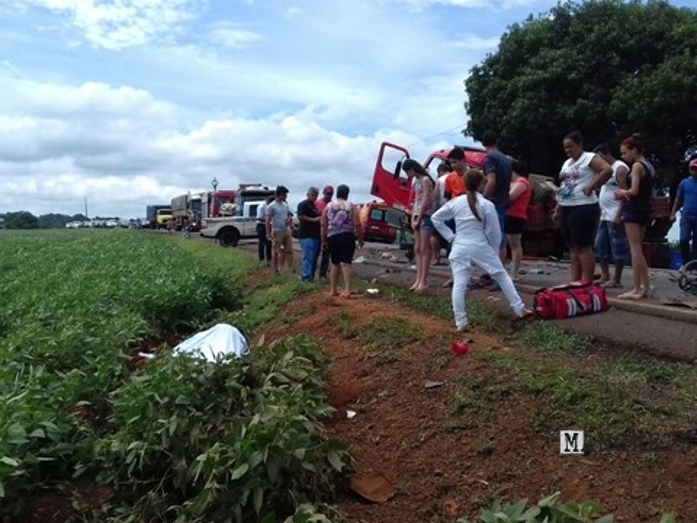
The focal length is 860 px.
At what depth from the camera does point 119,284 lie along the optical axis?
12580mm

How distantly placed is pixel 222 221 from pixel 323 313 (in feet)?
79.4

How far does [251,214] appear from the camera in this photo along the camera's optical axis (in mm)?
34372

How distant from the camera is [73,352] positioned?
745 cm

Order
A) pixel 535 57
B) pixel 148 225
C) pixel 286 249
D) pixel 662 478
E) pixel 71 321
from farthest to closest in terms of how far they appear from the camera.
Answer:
1. pixel 148 225
2. pixel 535 57
3. pixel 286 249
4. pixel 71 321
5. pixel 662 478

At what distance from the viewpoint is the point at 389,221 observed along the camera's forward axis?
86.6 feet

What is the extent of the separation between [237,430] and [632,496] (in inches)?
81.2

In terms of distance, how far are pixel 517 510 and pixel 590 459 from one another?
1.02m

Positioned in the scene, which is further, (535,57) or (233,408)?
(535,57)

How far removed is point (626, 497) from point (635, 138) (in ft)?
18.0

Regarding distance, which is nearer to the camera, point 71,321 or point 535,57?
point 71,321

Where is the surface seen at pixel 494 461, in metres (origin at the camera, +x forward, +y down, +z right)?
(4.48, 1.03, 0.75)

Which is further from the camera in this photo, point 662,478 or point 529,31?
point 529,31

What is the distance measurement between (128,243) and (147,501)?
27347mm

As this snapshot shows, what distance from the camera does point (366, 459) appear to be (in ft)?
16.3

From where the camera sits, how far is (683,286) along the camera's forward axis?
9.44 metres

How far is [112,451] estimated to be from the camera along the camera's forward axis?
16.8 ft

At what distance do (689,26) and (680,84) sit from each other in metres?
2.61

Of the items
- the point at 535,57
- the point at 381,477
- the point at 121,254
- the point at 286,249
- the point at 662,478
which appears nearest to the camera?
the point at 662,478

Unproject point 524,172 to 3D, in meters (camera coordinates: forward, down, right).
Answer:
(11.73, -1.21, 2.39)

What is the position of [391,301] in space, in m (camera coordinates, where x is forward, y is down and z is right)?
(9.51, 0.44, 0.47)

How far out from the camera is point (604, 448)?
4276 mm

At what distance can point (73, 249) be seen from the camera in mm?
27677
